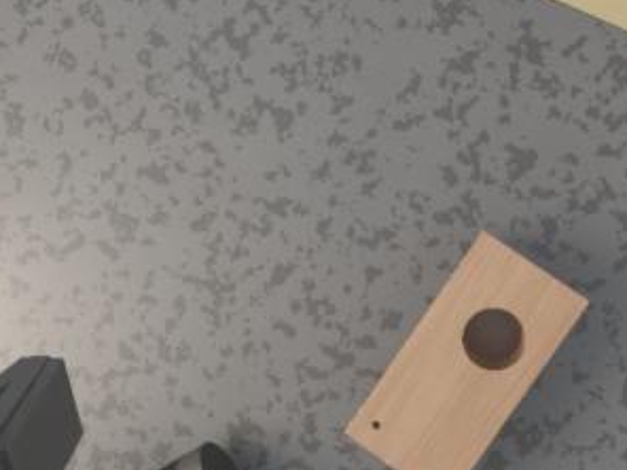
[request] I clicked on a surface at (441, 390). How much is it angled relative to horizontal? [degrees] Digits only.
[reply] 0
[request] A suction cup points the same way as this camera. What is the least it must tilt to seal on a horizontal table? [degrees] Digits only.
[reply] 13
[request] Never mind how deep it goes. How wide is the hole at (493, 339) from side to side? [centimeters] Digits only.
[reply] 3.1
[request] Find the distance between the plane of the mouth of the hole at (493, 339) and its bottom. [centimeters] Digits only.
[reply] 3.9
